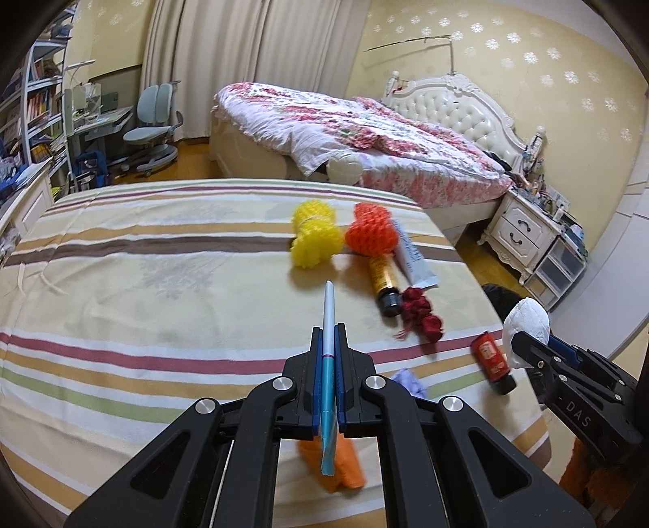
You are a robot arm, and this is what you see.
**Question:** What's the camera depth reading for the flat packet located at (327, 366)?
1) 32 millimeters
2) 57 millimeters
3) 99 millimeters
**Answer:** 3)

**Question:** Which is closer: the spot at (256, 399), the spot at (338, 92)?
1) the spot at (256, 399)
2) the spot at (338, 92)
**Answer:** 1)

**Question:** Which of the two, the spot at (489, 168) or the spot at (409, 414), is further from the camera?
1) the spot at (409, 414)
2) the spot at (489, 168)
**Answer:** 2)

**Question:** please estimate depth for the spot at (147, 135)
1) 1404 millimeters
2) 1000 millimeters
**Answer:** 1)

